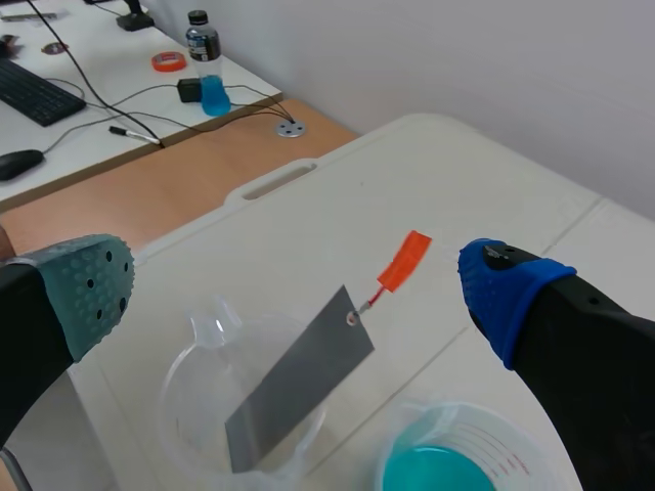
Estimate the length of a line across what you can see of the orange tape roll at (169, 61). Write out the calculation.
Actual size ≈ 10.3 cm
Edges: (150, 61), (186, 61)
Size in the image = 186 - 150 = 36 px
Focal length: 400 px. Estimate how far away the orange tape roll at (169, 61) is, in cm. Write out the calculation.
Depth = focal length × actual size / size in the image = 400 × 10.3 / 36 = 114.4 cm
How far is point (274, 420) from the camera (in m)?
0.240
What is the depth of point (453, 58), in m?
0.656
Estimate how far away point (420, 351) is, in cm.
34.1
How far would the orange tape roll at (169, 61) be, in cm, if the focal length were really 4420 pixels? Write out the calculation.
Depth = focal length × actual size / size in the image = 4420 × 10.3 / 36 = 1264.6 cm
